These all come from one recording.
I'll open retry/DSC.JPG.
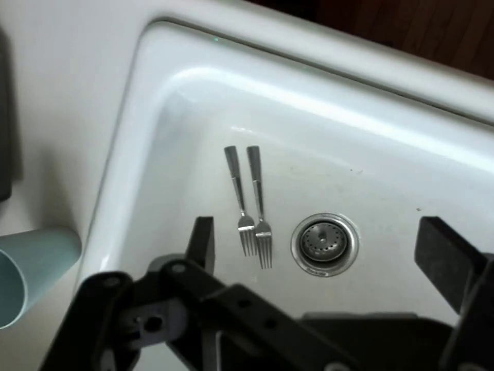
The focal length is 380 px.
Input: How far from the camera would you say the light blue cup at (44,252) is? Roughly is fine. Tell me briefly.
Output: Maybe 409 mm.
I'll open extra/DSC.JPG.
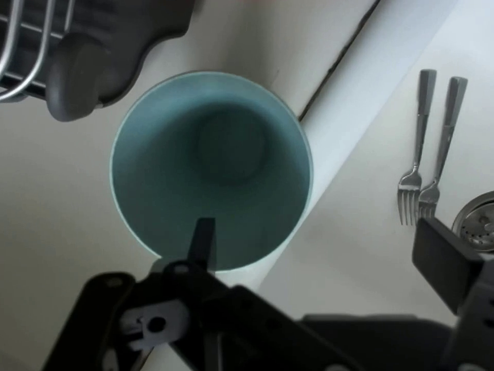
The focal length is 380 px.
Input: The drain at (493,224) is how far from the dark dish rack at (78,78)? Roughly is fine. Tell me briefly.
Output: Around 534 mm, point to point.
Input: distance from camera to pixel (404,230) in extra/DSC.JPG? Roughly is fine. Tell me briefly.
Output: 496 mm, roughly.
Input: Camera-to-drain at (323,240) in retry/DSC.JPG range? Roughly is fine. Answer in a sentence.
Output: It's roughly 660 mm from the lens.
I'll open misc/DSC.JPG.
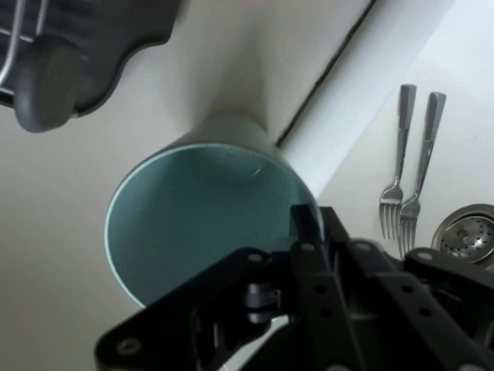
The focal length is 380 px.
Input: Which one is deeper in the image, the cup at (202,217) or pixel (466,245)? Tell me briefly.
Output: Pixel (466,245), by depth.
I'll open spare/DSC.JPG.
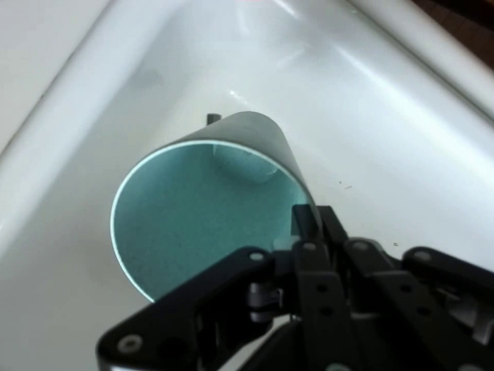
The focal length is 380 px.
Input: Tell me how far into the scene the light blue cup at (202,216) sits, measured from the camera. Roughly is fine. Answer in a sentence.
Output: I'd estimate 229 mm.
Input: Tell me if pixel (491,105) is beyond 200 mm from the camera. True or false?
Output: true
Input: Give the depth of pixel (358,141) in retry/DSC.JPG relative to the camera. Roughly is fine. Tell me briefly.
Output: Close to 602 mm.
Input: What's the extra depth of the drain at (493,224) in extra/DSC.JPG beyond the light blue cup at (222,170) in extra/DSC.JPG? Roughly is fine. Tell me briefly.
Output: Just about 213 mm.
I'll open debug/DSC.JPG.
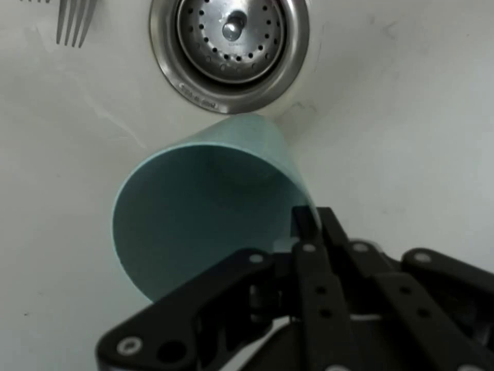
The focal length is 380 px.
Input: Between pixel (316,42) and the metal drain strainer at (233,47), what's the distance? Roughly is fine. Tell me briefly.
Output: About 62 mm apart.
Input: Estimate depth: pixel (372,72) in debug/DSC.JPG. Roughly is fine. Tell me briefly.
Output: 280 mm from the camera.
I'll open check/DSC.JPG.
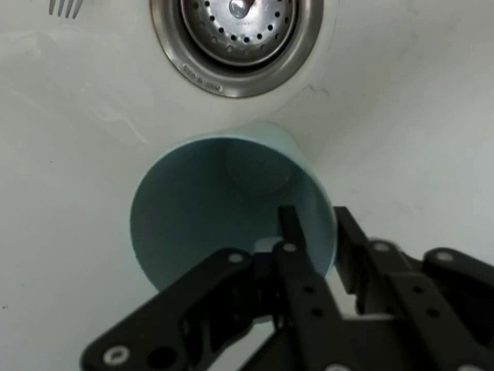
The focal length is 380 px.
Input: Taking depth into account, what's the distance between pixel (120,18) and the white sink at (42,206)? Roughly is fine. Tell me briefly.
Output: 161 mm or so.
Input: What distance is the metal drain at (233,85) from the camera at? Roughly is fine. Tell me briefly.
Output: Looks like 280 mm.
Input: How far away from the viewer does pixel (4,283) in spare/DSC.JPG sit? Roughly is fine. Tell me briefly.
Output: 355 mm or so.
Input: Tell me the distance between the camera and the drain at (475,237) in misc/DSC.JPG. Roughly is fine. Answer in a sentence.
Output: It's roughly 506 mm from the lens.
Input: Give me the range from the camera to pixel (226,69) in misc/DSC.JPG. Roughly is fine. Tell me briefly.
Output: About 263 mm from the camera.
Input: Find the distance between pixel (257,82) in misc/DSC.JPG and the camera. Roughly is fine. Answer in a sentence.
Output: I'd estimate 265 mm.
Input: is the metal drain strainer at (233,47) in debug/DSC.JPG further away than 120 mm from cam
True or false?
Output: true
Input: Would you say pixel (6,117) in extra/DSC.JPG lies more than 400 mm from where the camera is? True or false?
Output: false
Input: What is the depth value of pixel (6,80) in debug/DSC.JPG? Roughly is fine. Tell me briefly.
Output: Looks like 297 mm.
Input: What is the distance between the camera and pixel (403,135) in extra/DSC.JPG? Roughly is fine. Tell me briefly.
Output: Approximately 463 mm.
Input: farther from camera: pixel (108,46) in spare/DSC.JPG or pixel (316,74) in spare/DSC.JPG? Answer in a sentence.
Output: My answer is pixel (316,74) in spare/DSC.JPG.
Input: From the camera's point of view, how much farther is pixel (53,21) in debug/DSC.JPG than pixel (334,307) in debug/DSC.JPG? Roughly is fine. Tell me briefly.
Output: 189 mm behind.
